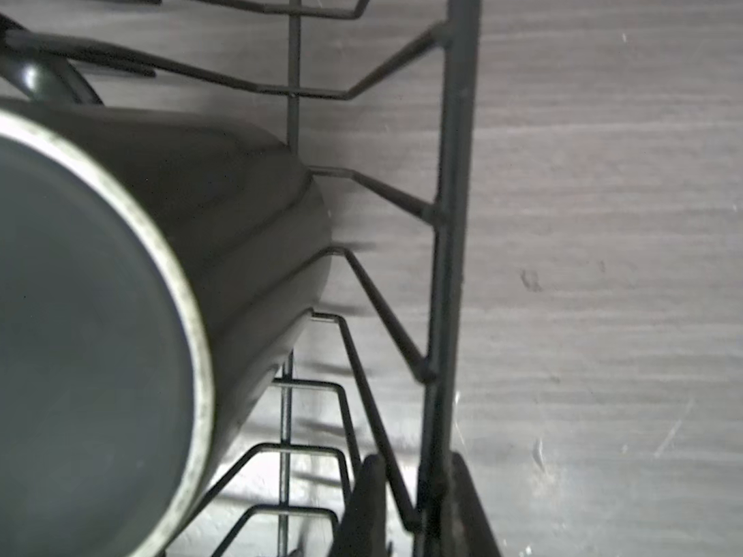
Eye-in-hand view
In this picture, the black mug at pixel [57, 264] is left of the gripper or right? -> Left.
